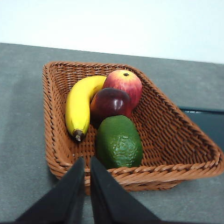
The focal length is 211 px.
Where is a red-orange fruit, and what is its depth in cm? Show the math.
Pixel: (123, 84)
Opposite edges: (109, 73), (139, 98)
Apparent span = √((139 − 109)² + (98 − 73)²) = 39 px
Real span ≈ 6.9 cm
Distance = focal length × real span ÷ apparent span = 211 × 6.9 ÷ 39 = 37.3 cm
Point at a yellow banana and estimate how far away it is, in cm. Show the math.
Pixel: (80, 105)
Opposite edges: (66, 99), (89, 107)
Apparent span = √((89 − 66)² + (107 − 99)²) = 24 px
Real span ≈ 4.0 cm
Distance = focal length × real span ÷ apparent span = 211 × 4.0 ÷ 24 = 35.2 cm
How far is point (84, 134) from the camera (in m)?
0.29
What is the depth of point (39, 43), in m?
0.71
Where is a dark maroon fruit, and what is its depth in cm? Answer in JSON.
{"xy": [111, 103], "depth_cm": 31.4}
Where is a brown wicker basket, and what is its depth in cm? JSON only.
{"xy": [168, 135], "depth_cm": 31.2}
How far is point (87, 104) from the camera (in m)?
0.33
